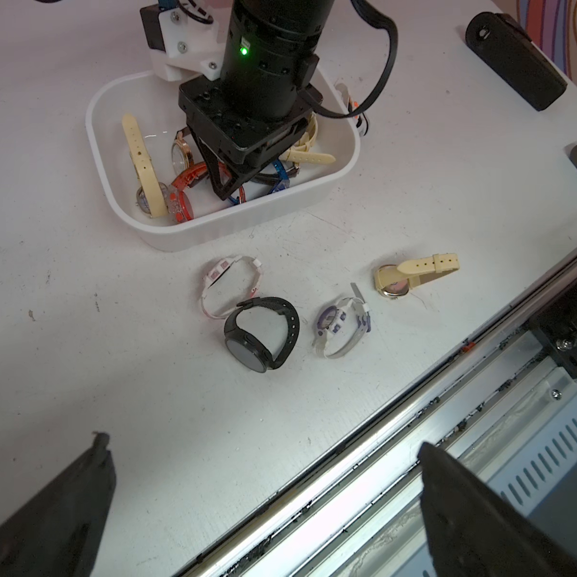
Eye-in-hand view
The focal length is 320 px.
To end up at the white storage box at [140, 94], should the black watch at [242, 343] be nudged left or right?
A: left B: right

A

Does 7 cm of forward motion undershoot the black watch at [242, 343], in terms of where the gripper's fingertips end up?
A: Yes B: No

A

